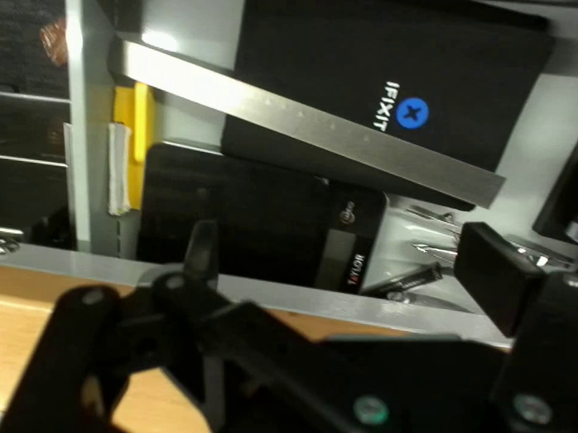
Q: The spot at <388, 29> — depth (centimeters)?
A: 30.2
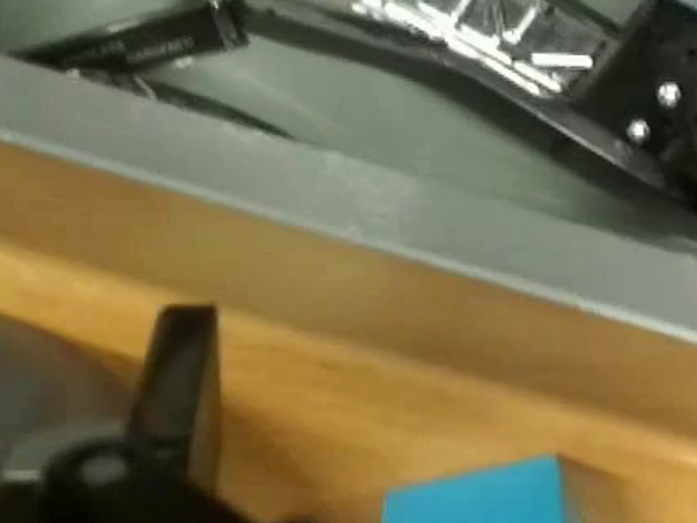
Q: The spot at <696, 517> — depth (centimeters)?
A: 21.2
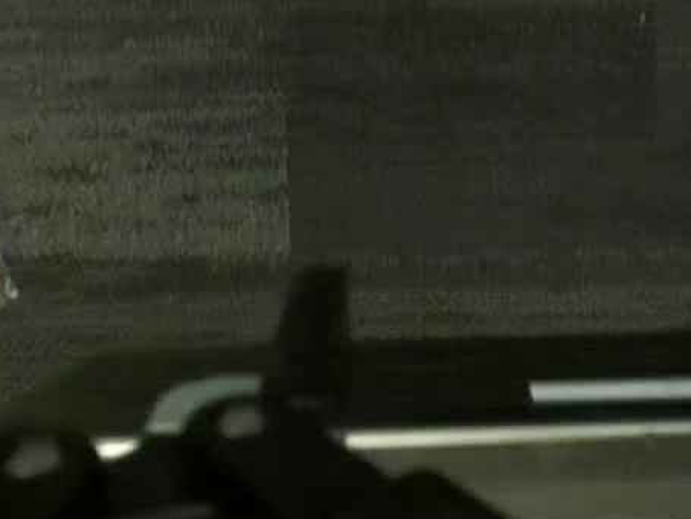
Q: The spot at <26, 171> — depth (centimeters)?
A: 115.7
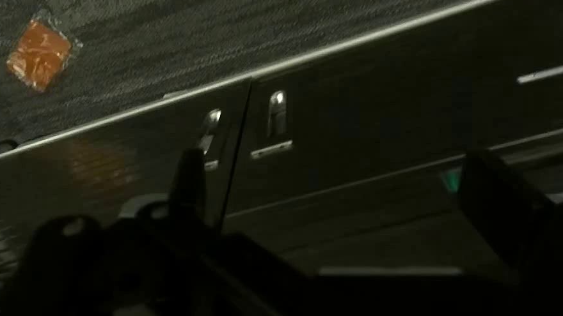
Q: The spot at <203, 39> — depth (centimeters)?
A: 99.6
